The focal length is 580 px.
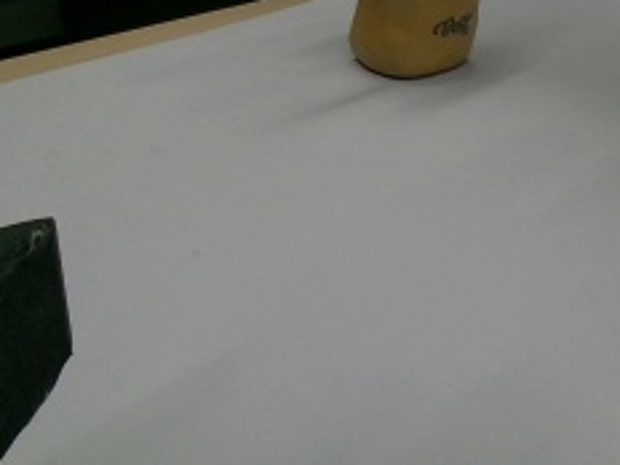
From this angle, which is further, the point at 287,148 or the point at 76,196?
the point at 287,148

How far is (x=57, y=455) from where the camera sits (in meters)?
0.160

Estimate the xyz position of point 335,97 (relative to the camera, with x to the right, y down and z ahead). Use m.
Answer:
(0.016, -0.082, 0.356)

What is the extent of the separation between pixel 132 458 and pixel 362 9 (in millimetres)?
310

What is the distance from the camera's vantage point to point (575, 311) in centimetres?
21.0

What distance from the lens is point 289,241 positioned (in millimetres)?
241

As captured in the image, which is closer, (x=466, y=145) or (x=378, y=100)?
(x=466, y=145)

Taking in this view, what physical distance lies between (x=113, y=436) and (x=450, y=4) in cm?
30.6

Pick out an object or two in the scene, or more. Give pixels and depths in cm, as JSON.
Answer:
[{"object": "pot", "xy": [415, 12], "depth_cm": 35.1}]

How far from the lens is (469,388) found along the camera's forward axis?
181mm

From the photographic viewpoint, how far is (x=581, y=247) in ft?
0.787

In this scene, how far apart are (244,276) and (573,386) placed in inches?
4.73

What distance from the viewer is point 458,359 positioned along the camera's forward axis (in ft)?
0.627

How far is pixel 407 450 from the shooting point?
0.164 m

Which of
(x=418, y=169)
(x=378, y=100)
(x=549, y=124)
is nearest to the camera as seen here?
(x=418, y=169)

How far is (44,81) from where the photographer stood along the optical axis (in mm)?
370

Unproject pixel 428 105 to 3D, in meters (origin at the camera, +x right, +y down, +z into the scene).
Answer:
(0.071, -0.076, 0.348)

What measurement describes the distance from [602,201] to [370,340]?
0.145m
